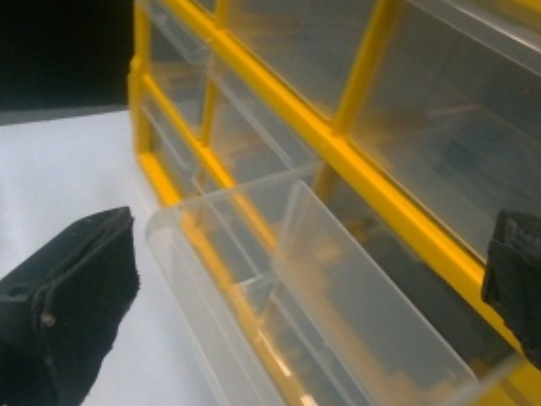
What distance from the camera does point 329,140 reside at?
0.199 m

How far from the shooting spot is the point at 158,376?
1.014 ft

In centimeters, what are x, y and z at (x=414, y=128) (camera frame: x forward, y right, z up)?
(16.4, 5.8, 3.0)

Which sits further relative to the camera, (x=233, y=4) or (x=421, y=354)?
(x=233, y=4)

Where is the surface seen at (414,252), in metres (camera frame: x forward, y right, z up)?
(0.175, 0.061, -0.021)

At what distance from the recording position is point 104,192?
17.01 inches

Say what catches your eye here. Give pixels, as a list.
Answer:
- clear plastic drawer [310, 318]

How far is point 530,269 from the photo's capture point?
7.8 cm

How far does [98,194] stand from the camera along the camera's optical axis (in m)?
0.428

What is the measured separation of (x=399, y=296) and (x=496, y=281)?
7.7 centimetres

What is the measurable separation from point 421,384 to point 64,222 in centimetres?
35.1

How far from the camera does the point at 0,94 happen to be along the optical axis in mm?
471

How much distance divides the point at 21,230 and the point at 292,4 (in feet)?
1.059

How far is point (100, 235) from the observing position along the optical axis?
2.80 inches

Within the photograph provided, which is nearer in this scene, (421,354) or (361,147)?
(421,354)

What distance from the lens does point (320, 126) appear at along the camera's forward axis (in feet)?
0.674

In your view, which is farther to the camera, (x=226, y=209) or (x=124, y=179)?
(x=124, y=179)

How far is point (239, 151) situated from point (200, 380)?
178 mm
